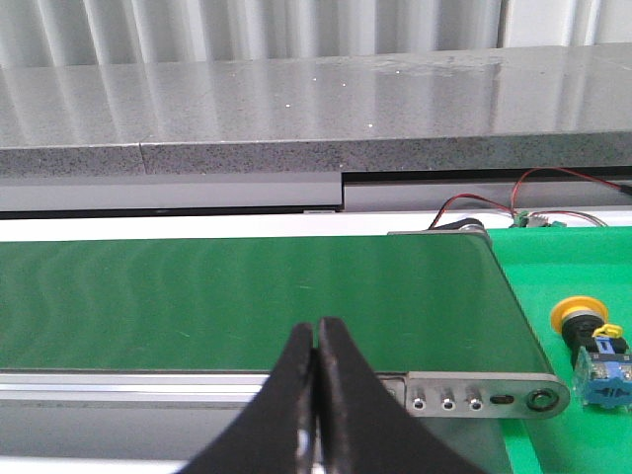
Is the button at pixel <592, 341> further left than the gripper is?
no
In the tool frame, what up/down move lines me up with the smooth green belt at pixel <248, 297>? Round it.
9 cm down
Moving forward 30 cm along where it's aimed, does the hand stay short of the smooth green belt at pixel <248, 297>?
no
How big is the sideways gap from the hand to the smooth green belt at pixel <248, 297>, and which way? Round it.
5 cm left
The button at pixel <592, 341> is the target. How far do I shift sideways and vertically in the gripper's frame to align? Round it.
18 cm right / 12 cm down
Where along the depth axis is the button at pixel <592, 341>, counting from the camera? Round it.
~33 cm
